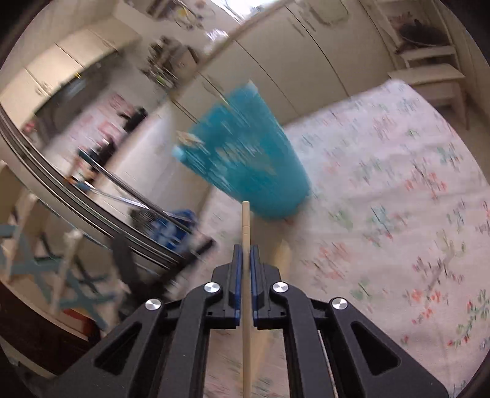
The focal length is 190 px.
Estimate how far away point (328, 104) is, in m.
0.989
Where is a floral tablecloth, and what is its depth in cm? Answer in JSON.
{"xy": [383, 190], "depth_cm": 17.6}
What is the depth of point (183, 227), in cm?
69.7
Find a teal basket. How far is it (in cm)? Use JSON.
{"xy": [245, 159], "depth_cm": 19.4}
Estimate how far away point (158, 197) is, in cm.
116.7
